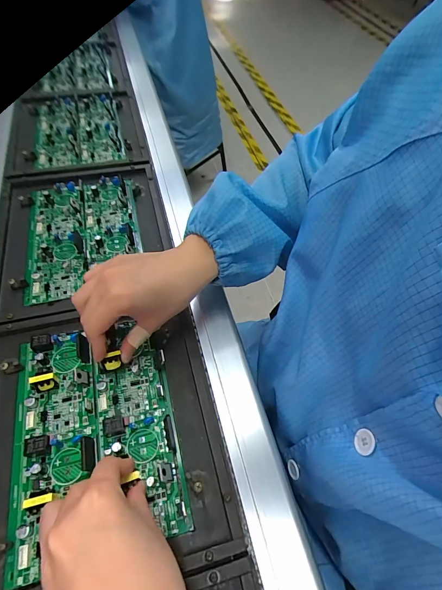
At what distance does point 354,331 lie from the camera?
26.0 cm

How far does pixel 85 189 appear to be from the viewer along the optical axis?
0.513m

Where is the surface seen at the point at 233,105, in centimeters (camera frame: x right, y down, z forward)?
(8.5, -132.0, 226.6)

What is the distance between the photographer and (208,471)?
302 mm

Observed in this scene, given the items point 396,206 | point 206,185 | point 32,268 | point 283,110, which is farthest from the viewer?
point 283,110

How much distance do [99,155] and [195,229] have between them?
342mm

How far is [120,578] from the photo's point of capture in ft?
0.581

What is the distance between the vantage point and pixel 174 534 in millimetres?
273

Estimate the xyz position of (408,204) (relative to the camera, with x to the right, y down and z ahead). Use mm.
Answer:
(121, -58, 208)

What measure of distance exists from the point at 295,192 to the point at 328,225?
10.6 centimetres

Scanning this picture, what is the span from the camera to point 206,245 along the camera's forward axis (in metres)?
0.331

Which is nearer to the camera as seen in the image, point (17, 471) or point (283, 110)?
point (17, 471)

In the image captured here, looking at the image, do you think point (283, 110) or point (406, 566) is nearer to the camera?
point (406, 566)

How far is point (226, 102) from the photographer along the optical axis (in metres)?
2.255

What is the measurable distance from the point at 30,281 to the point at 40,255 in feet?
0.144

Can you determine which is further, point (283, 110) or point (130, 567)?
point (283, 110)

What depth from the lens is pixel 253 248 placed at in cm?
33.5

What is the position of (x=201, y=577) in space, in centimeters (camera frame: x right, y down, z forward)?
(-1.5, 22.3, 24.9)

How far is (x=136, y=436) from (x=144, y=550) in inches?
5.20

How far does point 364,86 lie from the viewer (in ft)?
0.859

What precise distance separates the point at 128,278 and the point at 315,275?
0.586 feet

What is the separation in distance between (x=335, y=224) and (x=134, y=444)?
28.1 cm

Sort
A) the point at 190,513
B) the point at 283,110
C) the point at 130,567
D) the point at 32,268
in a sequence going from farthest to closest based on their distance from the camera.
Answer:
the point at 283,110 → the point at 32,268 → the point at 190,513 → the point at 130,567
